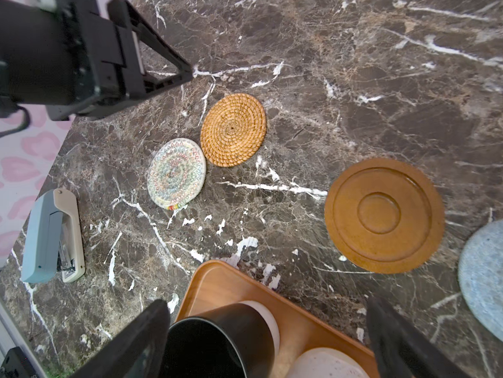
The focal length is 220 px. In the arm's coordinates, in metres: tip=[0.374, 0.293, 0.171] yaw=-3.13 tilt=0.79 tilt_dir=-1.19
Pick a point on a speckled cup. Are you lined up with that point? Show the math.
Speckled cup: pixel (324, 365)
Where the gripper would land if lowered straight down: (316, 274)
Offset right in the picture ≈ 0.009 m
Offset up in the picture ≈ -0.059 m
Picture right, in the arm's axes = (cos(yaw), sin(yaw)) = (cos(-3.13), sin(-3.13)) = (-1.000, -0.012)
Picture up, in the arm's axes = (-sin(yaw), cos(yaw)) = (0.012, -1.000)
Move = offset right * picture right + offset up * picture up = 0.009 * (-1.000, -0.012) + (-0.059) * (0.012, -1.000) = (-0.010, 0.059) m
Goal = tip + move = (0.374, 0.293) + (-0.010, 0.059) = (0.364, 0.352) m
Length of the move = sqrt((-0.010)^2 + 0.059^2) = 0.060 m
Lined up (within 0.02 m)? 0.060 >= 0.02, so no
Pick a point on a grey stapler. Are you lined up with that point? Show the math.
Grey stapler: pixel (52, 237)
Where the gripper would land if lowered straight down: (316, 274)
Offset right in the picture ≈ -0.407 m
Offset up in the picture ≈ 0.038 m
Picture right, in the arm's axes = (cos(yaw), sin(yaw)) = (cos(-3.13), sin(-3.13)) = (-1.000, -0.012)
Picture up, in the arm's axes = (-sin(yaw), cos(yaw)) = (0.012, -1.000)
Move = offset right * picture right + offset up * picture up = -0.407 * (-1.000, -0.012) + 0.038 * (0.012, -1.000) = (0.407, -0.033) m
Goal = tip + move = (0.374, 0.293) + (0.407, -0.033) = (0.781, 0.260) m
Length of the move = sqrt(0.407^2 + (-0.033)^2) = 0.408 m
Lined up (within 0.02 m)? 0.408 >= 0.02, so no
